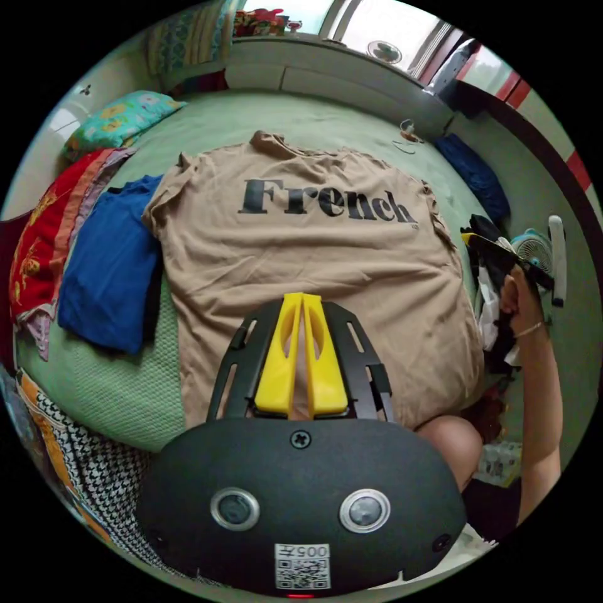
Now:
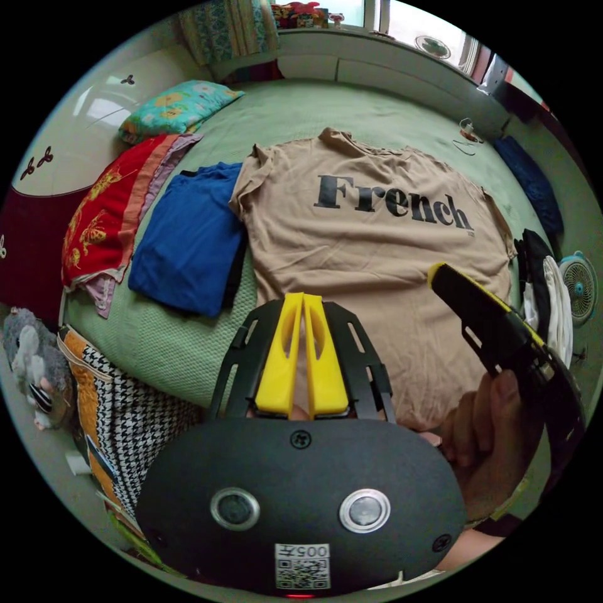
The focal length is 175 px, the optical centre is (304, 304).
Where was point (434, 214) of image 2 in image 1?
[373, 211]
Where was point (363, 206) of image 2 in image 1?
[294, 208]
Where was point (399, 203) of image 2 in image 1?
[333, 202]
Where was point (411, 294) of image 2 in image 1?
[356, 299]
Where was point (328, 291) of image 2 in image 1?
[257, 309]
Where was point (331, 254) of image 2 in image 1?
[258, 265]
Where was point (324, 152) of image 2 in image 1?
[253, 156]
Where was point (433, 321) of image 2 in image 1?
[385, 325]
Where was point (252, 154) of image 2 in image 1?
[177, 164]
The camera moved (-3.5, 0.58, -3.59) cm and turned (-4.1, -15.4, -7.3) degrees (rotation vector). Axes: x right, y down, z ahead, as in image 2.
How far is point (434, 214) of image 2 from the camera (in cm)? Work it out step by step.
Same point in image 1: (373, 211)
Lens distortion: too large to triangulate
Estimated depth ~ 28.6 cm
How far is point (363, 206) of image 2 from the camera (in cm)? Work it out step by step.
Same point in image 1: (294, 208)
Lens distortion: too large to triangulate
Estimated depth ~ 28.4 cm
